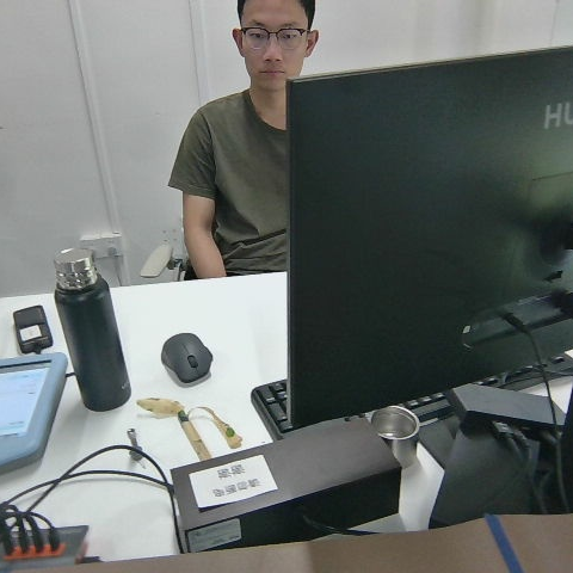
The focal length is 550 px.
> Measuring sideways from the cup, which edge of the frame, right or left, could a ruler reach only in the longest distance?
left
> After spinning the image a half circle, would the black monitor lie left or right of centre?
left
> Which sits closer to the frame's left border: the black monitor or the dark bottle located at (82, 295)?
the dark bottle
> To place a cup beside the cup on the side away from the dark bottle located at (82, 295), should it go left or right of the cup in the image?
right
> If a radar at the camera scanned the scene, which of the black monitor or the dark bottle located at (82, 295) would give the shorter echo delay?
the black monitor
